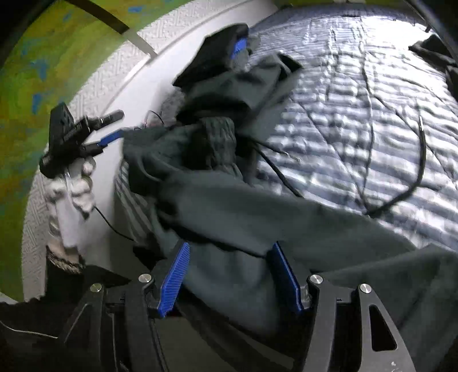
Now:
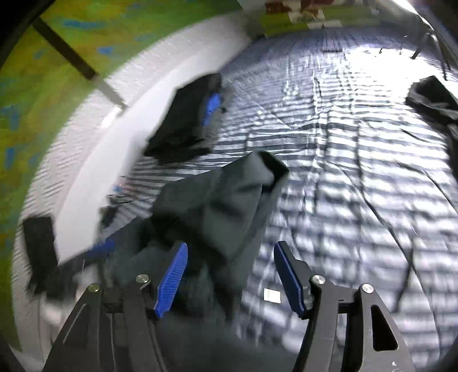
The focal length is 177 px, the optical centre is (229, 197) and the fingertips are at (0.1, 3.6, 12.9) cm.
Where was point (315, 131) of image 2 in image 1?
[327, 56]
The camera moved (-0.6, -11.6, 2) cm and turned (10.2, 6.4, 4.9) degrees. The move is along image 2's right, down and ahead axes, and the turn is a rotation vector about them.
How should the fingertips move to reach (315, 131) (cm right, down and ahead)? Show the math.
Match in image 1: (327, 56)
Lens distortion: too large to triangulate
Depth ~ 23.6 cm
Right of the camera ~ 13.2 cm
Down from the camera ~ -10.2 cm
Offset = (right, down, depth) - fingertips = (13.2, -10.2, 23.6) - (0.1, 3.6, 12.9) = (13.1, -13.8, 10.7) cm
Is that point where the fingertips would close? no
